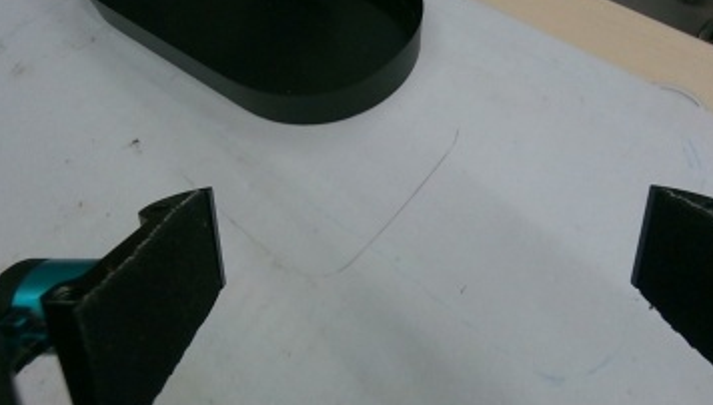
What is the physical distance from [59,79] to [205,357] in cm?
23.9

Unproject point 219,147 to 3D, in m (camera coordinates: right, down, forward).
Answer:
(-0.087, -0.035, 0.282)

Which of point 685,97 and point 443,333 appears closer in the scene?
point 443,333

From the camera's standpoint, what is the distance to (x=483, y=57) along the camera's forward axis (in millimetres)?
297

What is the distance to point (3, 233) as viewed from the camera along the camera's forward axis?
0.881 feet

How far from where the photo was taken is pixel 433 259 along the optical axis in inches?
9.31

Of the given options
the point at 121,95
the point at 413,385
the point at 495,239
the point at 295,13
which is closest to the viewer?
the point at 413,385

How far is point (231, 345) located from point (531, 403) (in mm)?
149

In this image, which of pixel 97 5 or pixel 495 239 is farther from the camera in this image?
pixel 97 5

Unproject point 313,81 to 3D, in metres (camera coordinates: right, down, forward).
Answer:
(-0.029, -0.084, 0.299)

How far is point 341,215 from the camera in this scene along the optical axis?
0.831ft

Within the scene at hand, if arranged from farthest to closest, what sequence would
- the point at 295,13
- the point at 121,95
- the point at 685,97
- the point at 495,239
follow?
the point at 295,13
the point at 121,95
the point at 685,97
the point at 495,239

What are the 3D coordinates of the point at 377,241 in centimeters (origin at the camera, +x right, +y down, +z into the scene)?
(1.2, 2.2, 24.4)

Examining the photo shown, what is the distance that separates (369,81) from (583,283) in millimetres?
166

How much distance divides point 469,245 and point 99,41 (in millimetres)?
313

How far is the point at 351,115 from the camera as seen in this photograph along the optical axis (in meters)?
0.280

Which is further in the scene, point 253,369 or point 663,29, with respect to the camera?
point 663,29

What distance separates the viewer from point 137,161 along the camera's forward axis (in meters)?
0.283

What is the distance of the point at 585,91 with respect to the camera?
277 mm

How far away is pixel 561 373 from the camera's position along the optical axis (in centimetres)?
20.6

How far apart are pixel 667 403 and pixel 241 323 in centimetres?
20.9

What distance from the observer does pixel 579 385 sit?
203mm

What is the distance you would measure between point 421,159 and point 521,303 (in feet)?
0.330
